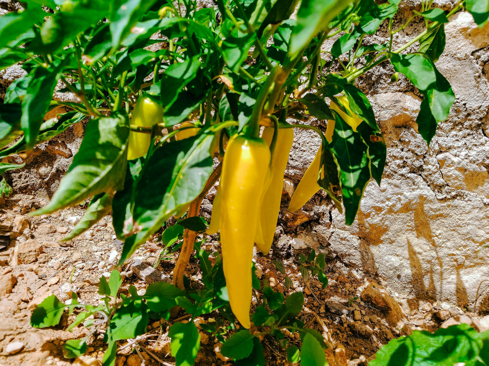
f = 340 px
- How far away from the viewer does the yellow pepper seen at (241, 217) sit?
- 0.261 m
- How far back from the lens is the green stem seen at (262, 102)?
- 0.243 m
- Please report the distance between the lens and the green leaf seen at (169, 184).
- 0.246 m
- which is nearer, the spot at pixel (107, 154) or the spot at pixel (229, 250)
- The spot at pixel (107, 154)
- Any idea how far the spot at pixel (229, 250) is from the green leaf seen at (169, 184)?
- 0.073 m
- How much distance lies between the yellow pepper seen at (241, 217) and the green stem seen at (262, 102), point to point?
- 0.087 m
